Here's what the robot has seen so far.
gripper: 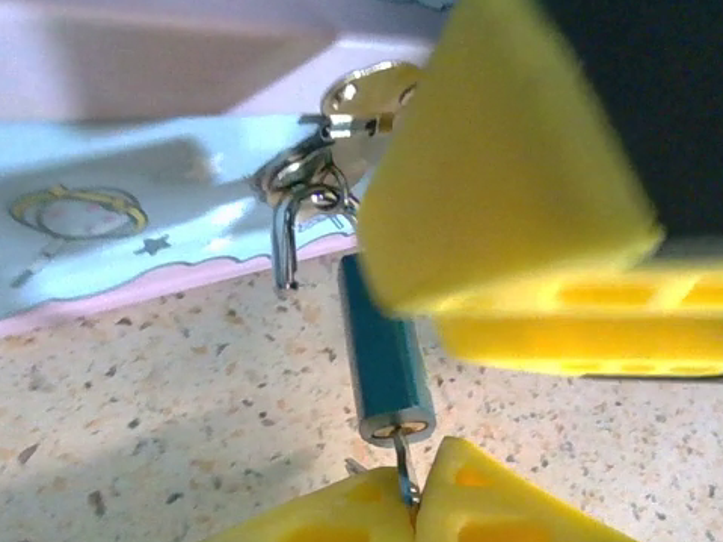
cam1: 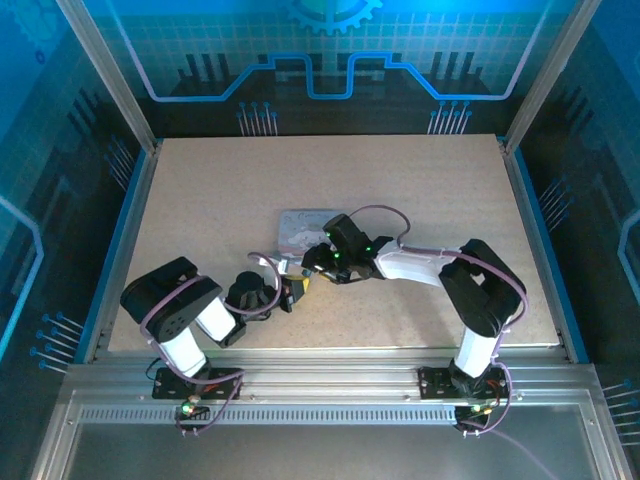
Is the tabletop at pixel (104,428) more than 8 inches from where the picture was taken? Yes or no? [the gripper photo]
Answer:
No.
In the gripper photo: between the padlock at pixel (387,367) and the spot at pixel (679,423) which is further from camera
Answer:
spot at pixel (679,423)
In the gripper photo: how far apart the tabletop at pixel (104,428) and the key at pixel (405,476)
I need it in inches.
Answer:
2.4
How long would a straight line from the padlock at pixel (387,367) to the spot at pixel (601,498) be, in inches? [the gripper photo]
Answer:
4.4
